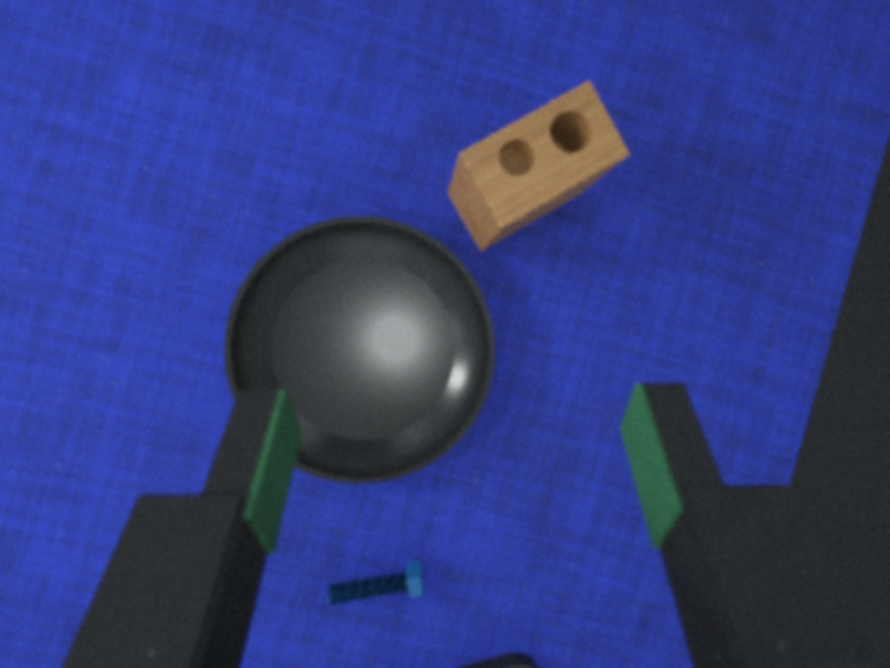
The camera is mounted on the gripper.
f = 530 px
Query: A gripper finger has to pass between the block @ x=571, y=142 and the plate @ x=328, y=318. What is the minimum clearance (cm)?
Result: 1.6 cm
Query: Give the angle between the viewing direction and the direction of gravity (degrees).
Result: 4°
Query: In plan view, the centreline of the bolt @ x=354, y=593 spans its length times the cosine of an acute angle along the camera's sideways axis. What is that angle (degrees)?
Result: 8°
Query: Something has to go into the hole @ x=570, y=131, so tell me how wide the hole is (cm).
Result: 2.0 cm
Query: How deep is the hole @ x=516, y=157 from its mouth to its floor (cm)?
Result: 1.4 cm
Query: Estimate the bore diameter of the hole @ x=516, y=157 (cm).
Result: 1.7 cm
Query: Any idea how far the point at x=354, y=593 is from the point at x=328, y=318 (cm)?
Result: 15.8 cm
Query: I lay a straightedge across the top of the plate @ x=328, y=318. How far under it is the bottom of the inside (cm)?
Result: 1.8 cm
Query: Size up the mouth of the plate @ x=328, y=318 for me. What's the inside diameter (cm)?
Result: 14.1 cm
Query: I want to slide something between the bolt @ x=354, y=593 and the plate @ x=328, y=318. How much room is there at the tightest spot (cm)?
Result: 5.3 cm
